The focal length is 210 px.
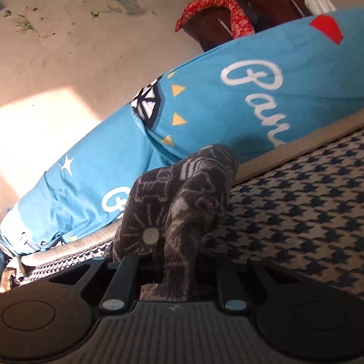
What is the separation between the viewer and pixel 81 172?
0.358 meters

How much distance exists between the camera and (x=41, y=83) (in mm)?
722

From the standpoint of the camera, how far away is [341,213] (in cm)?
15.2

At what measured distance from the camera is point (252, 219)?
8.42 inches

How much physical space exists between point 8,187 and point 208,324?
967mm

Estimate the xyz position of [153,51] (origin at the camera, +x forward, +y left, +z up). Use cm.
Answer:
(107.9, 16.0, 79.2)

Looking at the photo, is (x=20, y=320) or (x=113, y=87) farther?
(x=113, y=87)

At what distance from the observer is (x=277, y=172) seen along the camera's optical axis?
0.244 meters

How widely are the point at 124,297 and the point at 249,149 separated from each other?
267 mm

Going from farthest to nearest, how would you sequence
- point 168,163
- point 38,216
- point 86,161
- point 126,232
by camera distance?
point 38,216, point 86,161, point 168,163, point 126,232

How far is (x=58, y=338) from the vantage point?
34 millimetres

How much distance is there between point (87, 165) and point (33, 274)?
0.374 meters

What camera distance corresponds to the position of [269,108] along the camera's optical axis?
258 mm

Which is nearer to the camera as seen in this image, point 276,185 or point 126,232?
point 126,232

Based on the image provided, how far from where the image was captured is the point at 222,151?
14.9 centimetres

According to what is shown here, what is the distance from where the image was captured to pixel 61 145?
0.818m

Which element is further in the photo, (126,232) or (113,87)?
(113,87)

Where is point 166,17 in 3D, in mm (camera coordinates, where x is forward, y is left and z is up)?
(1121, 94, 1159)

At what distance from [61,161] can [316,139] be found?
0.451 meters

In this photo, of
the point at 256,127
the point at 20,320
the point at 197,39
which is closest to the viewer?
the point at 20,320

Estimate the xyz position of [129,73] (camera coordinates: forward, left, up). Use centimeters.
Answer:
(100.0, 28.0, 59.3)

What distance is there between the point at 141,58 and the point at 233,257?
118.5 cm

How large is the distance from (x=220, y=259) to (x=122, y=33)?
1303mm
